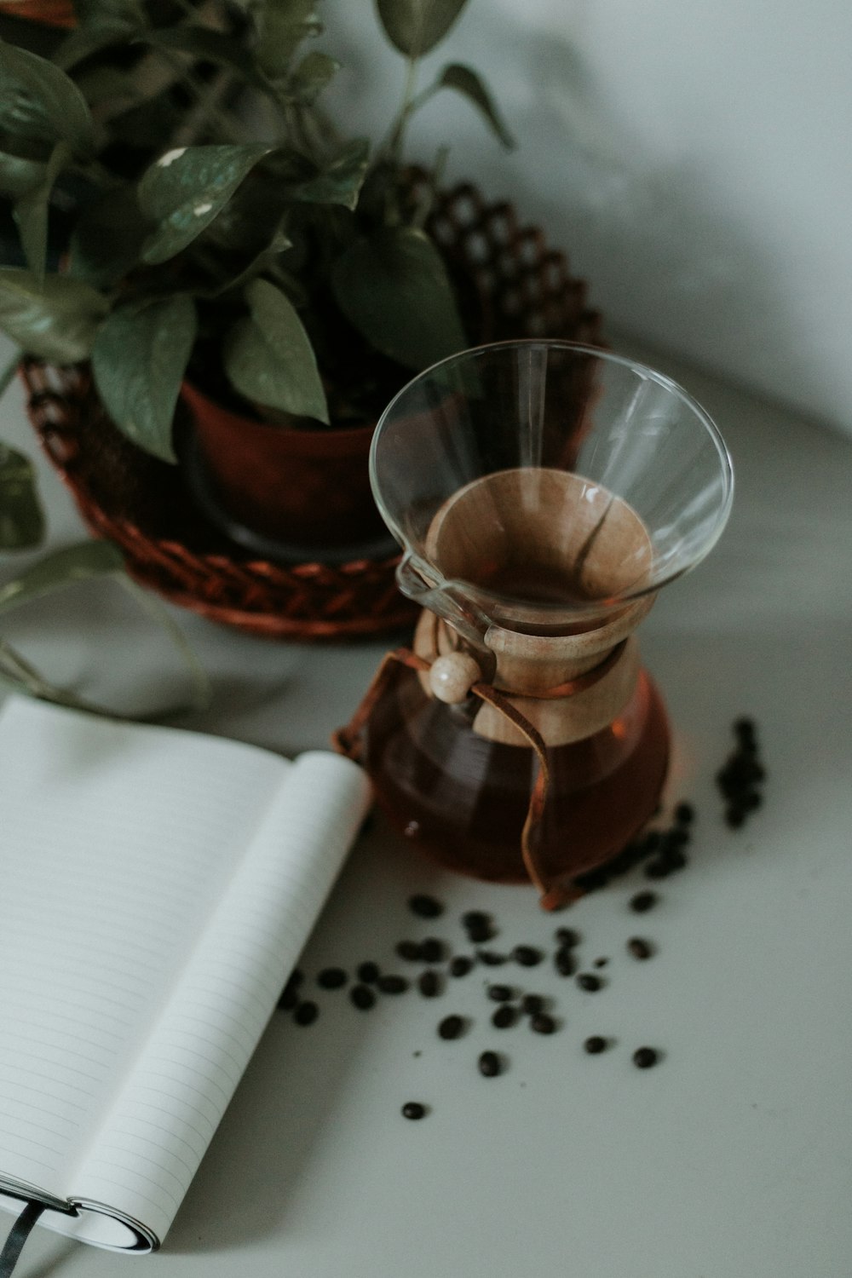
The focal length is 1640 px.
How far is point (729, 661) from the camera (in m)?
0.728
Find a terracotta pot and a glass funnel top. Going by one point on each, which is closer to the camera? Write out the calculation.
Terracotta pot: pixel (284, 482), depth ≈ 69.0 cm
Glass funnel top: pixel (547, 483), depth ≈ 60.4 cm
Depths: 60.4 < 69.0
Closer to the camera: glass funnel top
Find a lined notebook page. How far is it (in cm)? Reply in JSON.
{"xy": [227, 993], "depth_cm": 60.7}
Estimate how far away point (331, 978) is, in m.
0.645
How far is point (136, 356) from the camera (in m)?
0.617
